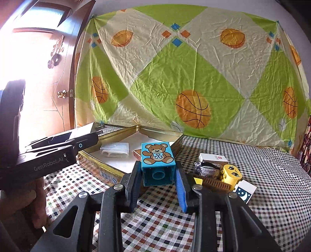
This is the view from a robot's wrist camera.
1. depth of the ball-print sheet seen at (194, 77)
437 mm, roughly.
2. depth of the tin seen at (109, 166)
181 mm, roughly.
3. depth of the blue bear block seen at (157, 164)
105 mm, roughly.
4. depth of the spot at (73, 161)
96 mm, roughly.
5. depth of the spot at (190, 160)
324 mm, roughly.
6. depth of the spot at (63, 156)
88 mm, roughly.
